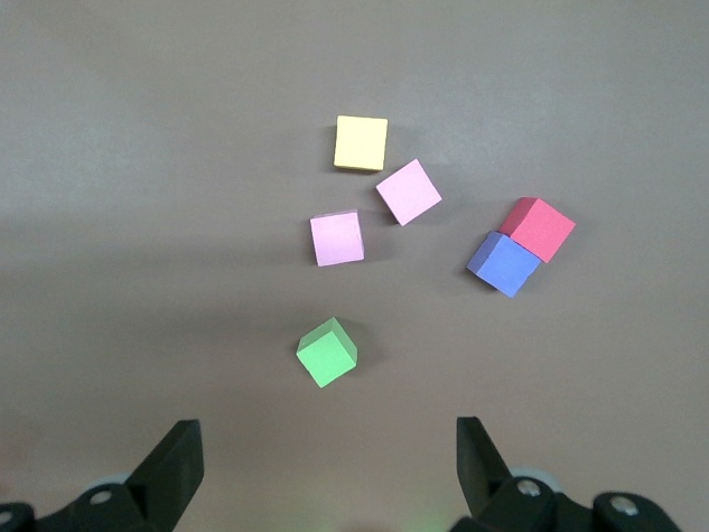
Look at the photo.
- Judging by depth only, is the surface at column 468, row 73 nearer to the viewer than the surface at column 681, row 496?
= Yep.
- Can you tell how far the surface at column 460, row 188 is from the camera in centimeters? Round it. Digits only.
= 59
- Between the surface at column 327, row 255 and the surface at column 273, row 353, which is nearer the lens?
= surface at column 327, row 255
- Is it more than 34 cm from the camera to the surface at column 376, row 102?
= Yep.
